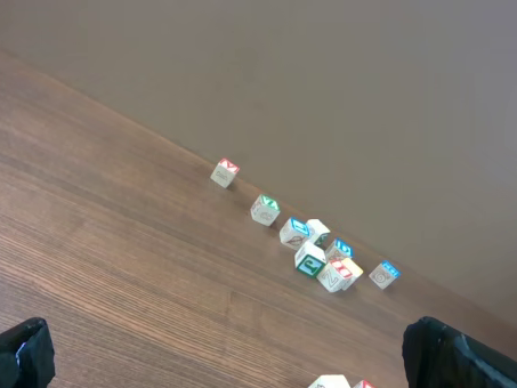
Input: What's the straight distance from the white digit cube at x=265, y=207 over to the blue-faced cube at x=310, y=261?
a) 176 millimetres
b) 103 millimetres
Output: b)
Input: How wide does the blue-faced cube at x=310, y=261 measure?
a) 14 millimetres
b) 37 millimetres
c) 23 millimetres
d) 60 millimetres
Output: b)
